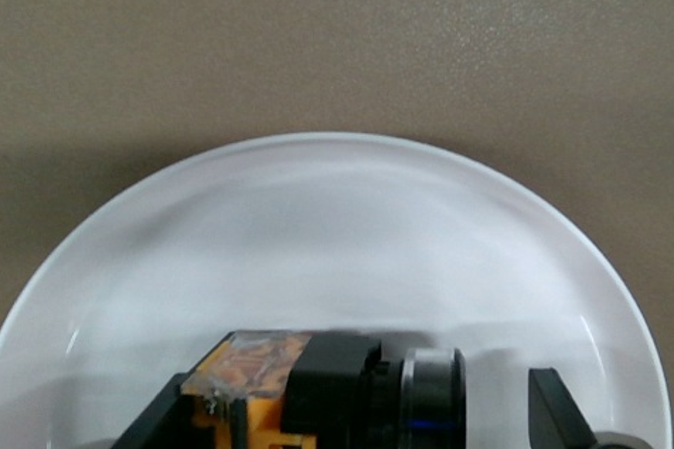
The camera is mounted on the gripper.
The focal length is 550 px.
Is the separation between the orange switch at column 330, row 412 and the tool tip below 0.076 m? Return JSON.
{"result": true}
